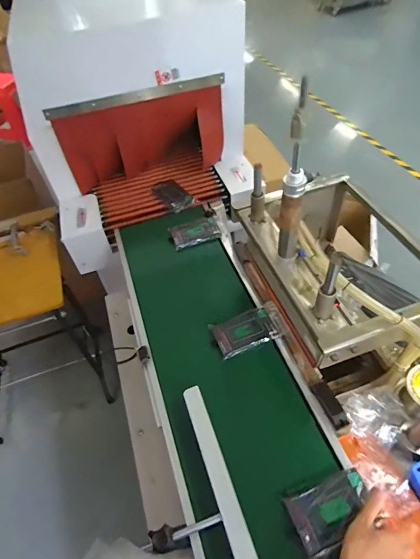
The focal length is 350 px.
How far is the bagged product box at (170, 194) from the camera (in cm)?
115.1
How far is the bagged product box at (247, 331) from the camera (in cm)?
80.6
